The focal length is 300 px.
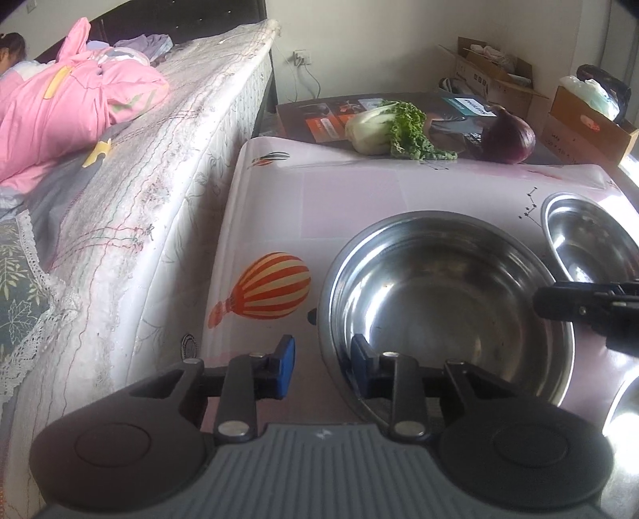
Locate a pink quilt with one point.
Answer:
[72,107]

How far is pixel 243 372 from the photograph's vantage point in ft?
0.28

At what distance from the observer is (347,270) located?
17.7cm

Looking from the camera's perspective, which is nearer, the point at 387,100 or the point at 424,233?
the point at 424,233

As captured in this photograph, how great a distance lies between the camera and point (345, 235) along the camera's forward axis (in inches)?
10.32

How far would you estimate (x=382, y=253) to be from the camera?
0.623 feet

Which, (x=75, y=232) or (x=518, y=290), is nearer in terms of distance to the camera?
(x=518, y=290)

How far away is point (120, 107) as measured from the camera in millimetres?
367

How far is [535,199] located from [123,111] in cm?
63.8

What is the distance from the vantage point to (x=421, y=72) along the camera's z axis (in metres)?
1.35

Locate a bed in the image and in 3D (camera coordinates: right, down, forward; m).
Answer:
(159, 167), at (-0.185, -0.120, 0.288)

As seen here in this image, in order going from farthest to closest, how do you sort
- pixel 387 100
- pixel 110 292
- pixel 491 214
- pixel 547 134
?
pixel 547 134 > pixel 387 100 > pixel 491 214 > pixel 110 292

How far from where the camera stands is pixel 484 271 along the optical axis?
184mm

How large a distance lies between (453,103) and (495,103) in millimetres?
896

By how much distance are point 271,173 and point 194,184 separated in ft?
0.45

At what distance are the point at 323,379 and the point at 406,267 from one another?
3.65 inches

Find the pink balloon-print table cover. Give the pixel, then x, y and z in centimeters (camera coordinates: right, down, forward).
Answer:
(359,191), at (3.9, -8.4, 29.8)

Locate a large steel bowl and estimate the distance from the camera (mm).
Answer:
[451, 304], 186 mm

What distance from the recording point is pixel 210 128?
0.40m

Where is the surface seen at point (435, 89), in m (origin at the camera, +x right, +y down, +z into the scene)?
(0.618, -0.995, 1.310)

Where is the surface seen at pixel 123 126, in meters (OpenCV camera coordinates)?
(-0.338, -0.251, 0.380)
